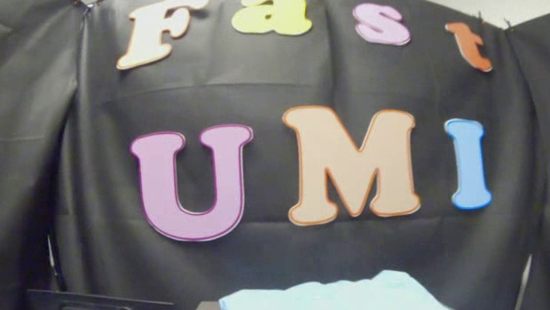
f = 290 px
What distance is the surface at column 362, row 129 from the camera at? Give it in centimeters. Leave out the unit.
67.7
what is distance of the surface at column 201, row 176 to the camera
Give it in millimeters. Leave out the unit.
621
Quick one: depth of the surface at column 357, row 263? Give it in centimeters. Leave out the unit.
60.8
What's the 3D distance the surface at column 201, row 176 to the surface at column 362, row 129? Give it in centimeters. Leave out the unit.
39.0
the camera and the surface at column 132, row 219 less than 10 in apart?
nope
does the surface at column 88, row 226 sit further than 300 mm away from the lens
yep
